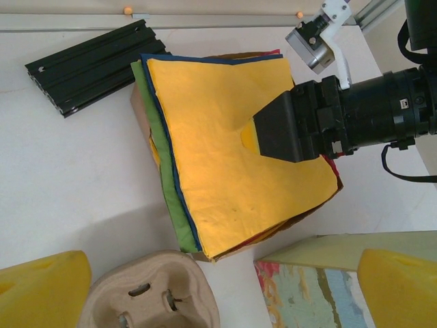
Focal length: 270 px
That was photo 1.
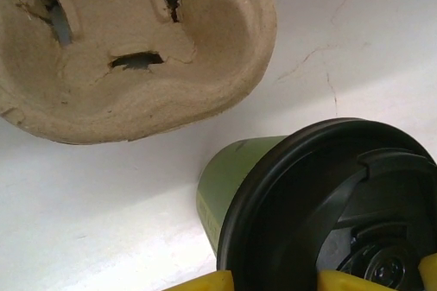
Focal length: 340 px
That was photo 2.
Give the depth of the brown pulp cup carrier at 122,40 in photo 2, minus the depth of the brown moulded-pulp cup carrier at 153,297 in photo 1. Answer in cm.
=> -11.3 centimetres
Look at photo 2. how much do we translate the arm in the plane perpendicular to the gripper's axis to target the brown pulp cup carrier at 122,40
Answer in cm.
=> left: 6.7 centimetres and up: 5.5 centimetres
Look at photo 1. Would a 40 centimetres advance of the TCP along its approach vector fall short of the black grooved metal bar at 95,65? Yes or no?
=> no
